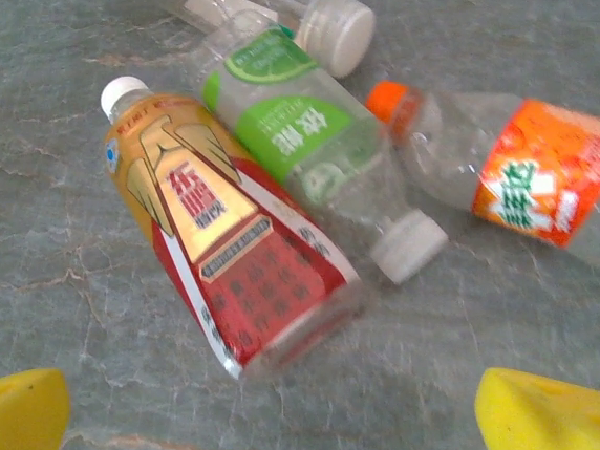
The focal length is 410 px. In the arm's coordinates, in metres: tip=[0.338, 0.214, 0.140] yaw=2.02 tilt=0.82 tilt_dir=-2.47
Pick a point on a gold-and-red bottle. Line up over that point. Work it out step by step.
Gold-and-red bottle: pixel (262, 279)
Going straight down, the gripper lands at: (327, 383)
Offset right in the picture ≈ -0.016 m
Offset up in the picture ≈ 0.038 m
Picture right, in the arm's axes = (cos(yaw), sin(yaw)) = (cos(2.02), sin(2.02)) = (-0.434, 0.901)
Picture up, in the arm's axes = (-sin(yaw), cos(yaw)) = (-0.901, -0.434)
Move = offset right × picture right + offset up × picture up = -0.016 × (-0.434, 0.901) + 0.038 × (-0.901, -0.434) = (-0.027, -0.031) m
New position = tip + move = (0.338, 0.214) + (-0.027, -0.031) = (0.311, 0.183) m
Length of the move = √((-0.027)² + (-0.031)²) = 0.041 m
Lined up already (within 0.02 m)? 0.041 ≥ 0.02, so no
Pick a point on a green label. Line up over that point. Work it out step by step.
Green label: pixel (272, 59)
Going straight down, the gripper lands at: (327, 383)
Offset right in the picture ≈ -0.013 m
Offset up in the picture ≈ 0.151 m
Picture right, in the arm's axes = (cos(yaw), sin(yaw)) = (cos(2.02), sin(2.02)) = (-0.434, 0.901)
Picture up, in the arm's axes = (-sin(yaw), cos(yaw)) = (-0.901, -0.434)
Move = offset right × picture right + offset up × picture up = -0.013 × (-0.434, 0.901) + 0.151 × (-0.901, -0.434) = (-0.130, -0.077) m
New position = tip + move = (0.338, 0.214) + (-0.130, -0.077) = (0.208, 0.137) m
Length of the move = √((-0.130)² + (-0.077)²) = 0.151 m
Lined up already (within 0.02 m)? 0.151 ≥ 0.02, so no
